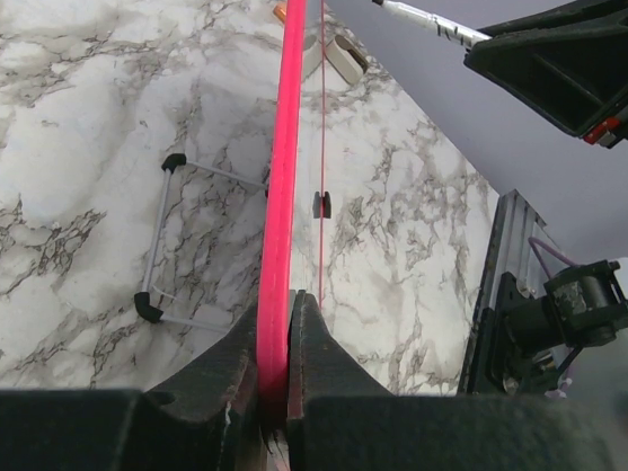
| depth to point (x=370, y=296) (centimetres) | 51.0 |
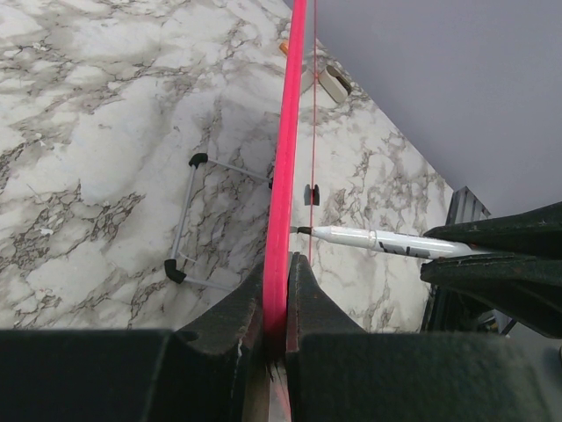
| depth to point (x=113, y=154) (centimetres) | 38.3 |
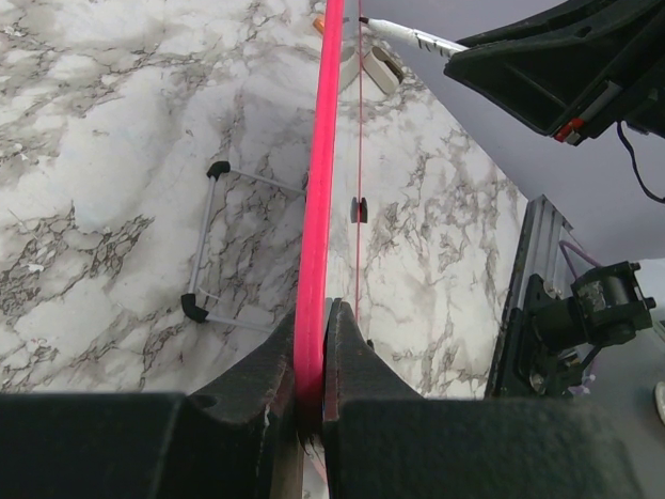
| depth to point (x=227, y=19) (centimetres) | 53.9 |
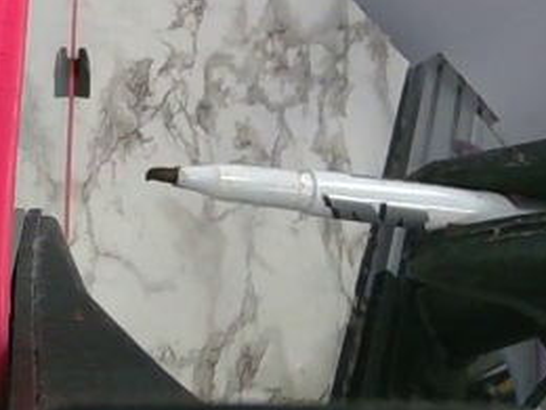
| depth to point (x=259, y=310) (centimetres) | 55.8 |
